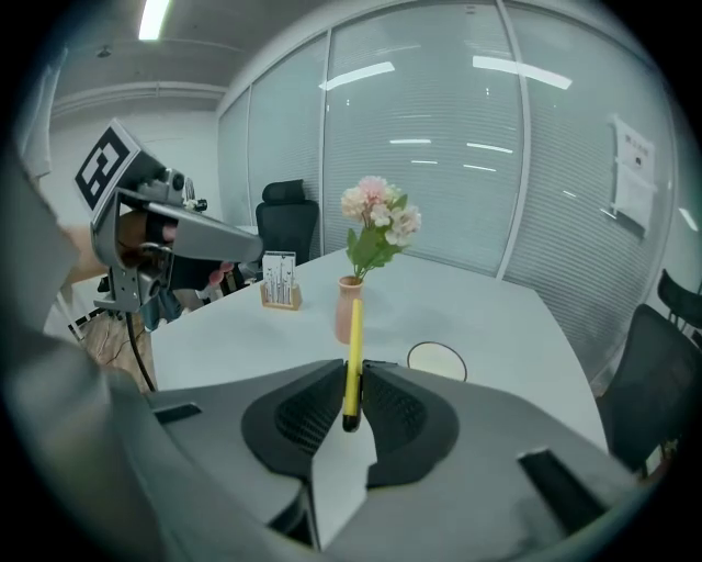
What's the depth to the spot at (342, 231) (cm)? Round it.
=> 107
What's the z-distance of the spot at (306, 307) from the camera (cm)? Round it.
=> 43
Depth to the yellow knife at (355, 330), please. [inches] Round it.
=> 5
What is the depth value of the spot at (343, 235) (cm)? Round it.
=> 107
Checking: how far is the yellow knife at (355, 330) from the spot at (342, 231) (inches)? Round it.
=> 40
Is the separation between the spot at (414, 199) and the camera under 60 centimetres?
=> no
